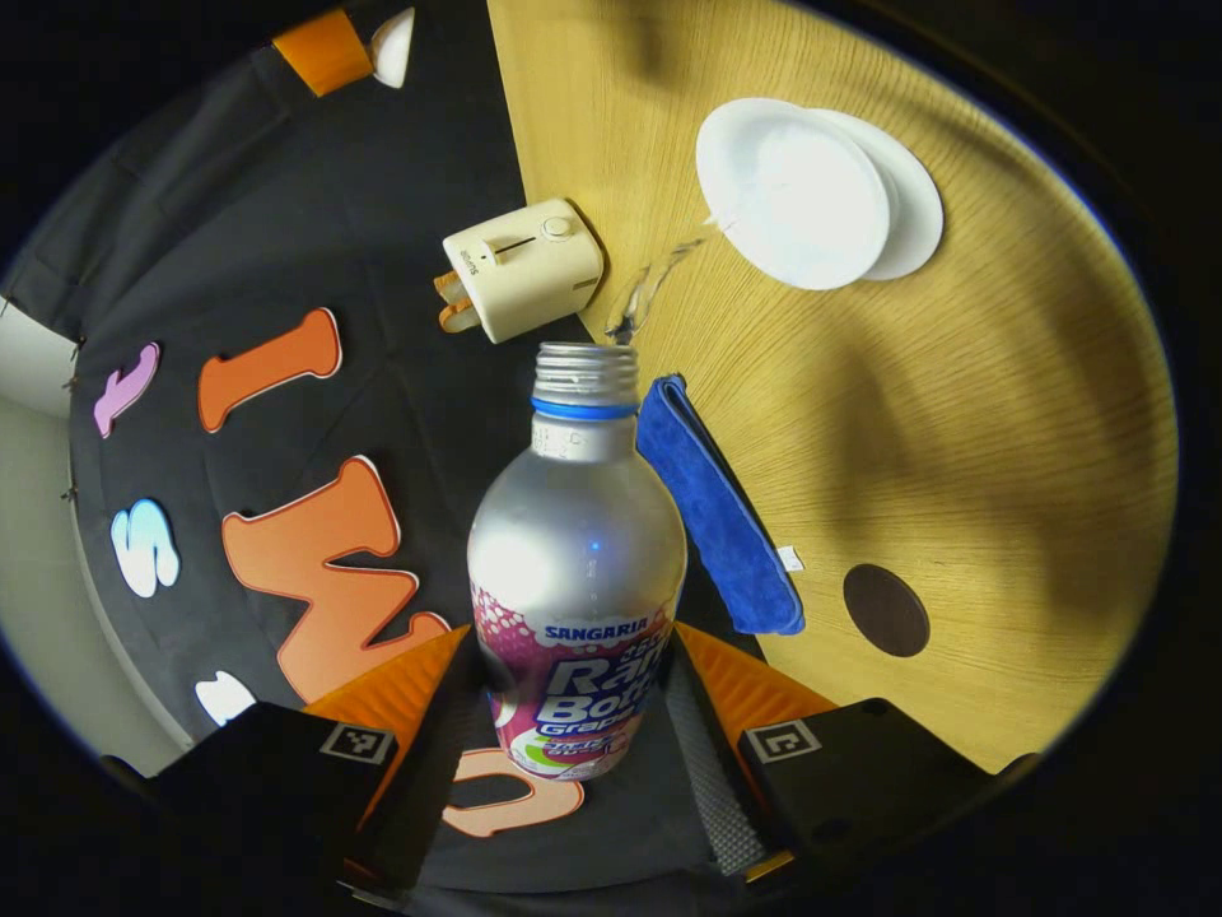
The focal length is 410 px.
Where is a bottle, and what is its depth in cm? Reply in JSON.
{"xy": [575, 545], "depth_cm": 8.6}
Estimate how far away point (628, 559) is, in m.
0.087
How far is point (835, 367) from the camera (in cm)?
17.9
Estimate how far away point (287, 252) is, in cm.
41.9
